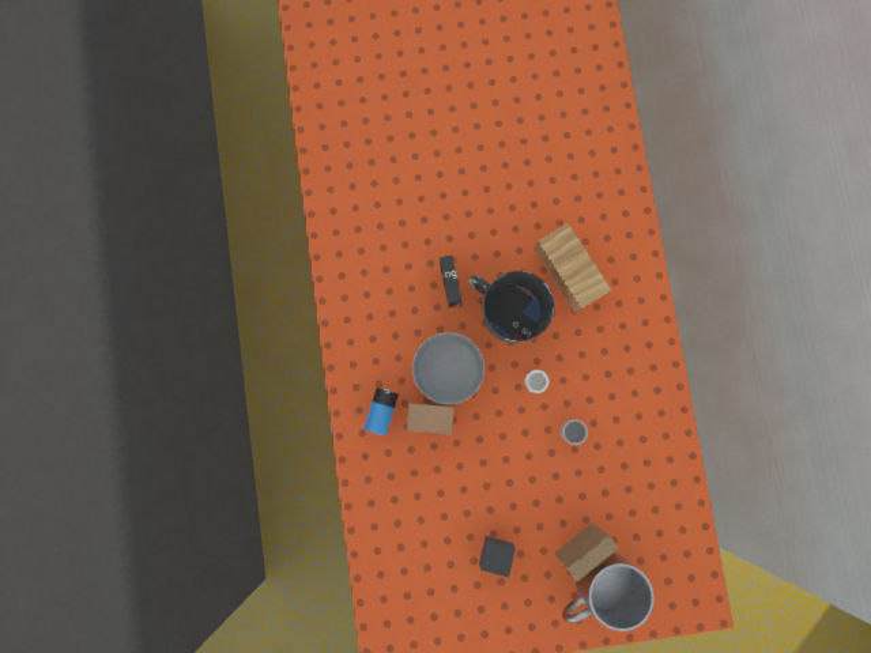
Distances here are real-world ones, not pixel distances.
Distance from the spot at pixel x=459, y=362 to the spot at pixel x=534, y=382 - 111 mm
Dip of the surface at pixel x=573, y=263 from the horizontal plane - 0 deg
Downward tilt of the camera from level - 83 deg
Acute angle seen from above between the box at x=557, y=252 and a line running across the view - 58 deg
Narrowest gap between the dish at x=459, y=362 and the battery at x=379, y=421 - 30 mm
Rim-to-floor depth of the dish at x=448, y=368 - 40 mm
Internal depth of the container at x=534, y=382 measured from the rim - 16 mm
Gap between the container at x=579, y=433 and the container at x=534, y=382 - 52 mm
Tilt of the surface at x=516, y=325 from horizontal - 0 deg
